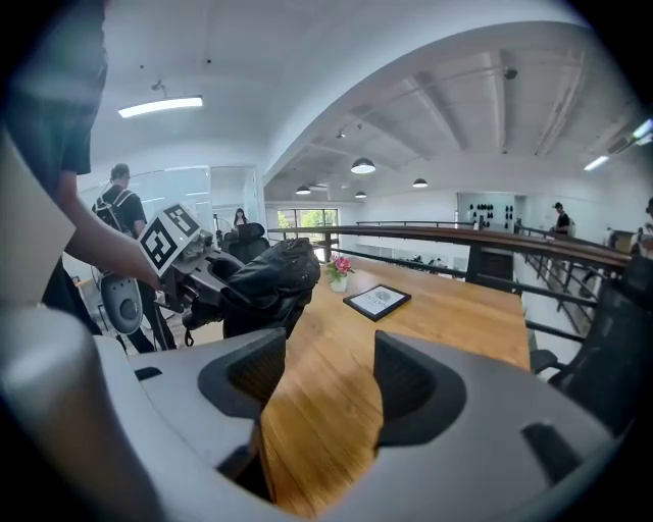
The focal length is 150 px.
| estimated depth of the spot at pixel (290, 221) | 17.6 feet |
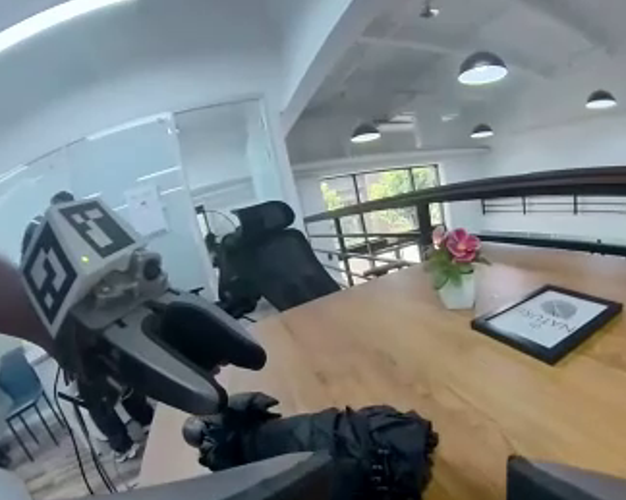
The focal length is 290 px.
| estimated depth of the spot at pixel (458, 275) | 1.4 feet |
